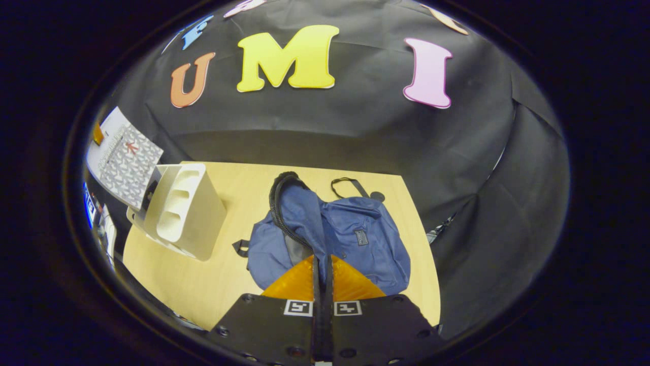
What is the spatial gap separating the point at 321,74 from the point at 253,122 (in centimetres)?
32.8

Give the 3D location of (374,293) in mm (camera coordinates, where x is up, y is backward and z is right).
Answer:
(-64, -81, 31)

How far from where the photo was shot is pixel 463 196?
2.092ft

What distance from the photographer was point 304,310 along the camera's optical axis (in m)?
0.063

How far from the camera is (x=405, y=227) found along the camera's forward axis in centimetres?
49.1

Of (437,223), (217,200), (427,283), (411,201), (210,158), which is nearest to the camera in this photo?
(427,283)

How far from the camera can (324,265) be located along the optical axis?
0.123 m

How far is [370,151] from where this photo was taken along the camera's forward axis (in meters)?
0.591

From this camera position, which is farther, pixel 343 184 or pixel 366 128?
pixel 343 184

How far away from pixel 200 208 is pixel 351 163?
56.0cm

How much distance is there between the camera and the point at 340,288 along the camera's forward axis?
90 millimetres

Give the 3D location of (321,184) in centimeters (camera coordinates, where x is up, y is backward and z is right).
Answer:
(6.1, -62.2, -0.1)

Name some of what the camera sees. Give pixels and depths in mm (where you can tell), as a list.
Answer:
- blue schoolbag (355, 239)
- wooden table (203, 284): 288 mm
- white bookshelf (195, 218): 311 mm

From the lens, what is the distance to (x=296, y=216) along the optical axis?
0.165 metres

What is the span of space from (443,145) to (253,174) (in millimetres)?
787

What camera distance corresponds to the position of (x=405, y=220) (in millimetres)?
513

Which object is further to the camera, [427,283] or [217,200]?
[217,200]

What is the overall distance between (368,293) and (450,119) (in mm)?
660
